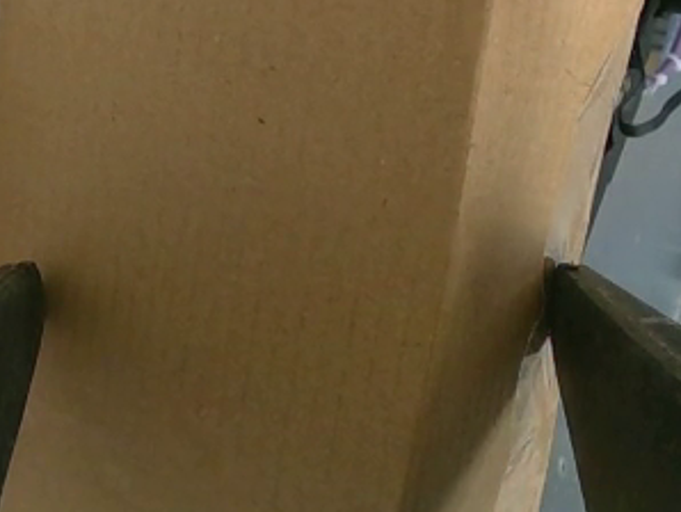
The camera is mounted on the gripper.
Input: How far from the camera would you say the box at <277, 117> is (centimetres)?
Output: Roughly 12.2 centimetres from the viewpoint.
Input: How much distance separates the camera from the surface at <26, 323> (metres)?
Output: About 0.143 metres from the camera.
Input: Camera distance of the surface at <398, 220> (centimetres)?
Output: The depth is 11.5 centimetres.
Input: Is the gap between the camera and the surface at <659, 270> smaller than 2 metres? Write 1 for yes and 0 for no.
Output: 1
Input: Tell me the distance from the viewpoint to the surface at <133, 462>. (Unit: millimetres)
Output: It's 147 millimetres away.
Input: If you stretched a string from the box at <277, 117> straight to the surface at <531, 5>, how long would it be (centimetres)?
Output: Best guess: 3.7 centimetres.
